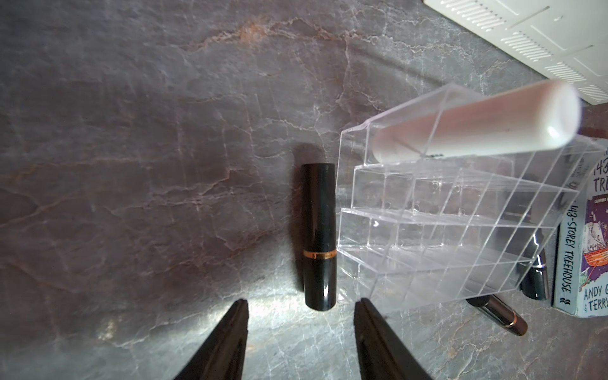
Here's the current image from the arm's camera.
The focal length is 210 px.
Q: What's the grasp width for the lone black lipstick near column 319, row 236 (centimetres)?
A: 1.9 centimetres, roughly.
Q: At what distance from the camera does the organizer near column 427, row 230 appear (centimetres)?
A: 17.3 centimetres or so.
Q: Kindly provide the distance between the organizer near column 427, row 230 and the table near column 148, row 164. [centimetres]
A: It comes to 19.4 centimetres.
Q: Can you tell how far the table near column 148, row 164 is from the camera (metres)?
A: About 0.102 metres from the camera.
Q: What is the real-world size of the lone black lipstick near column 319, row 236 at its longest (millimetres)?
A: I'd put the lone black lipstick near column 319, row 236 at 78 millimetres.
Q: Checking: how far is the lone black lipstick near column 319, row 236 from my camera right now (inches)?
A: Roughly 4.7 inches from the viewpoint.
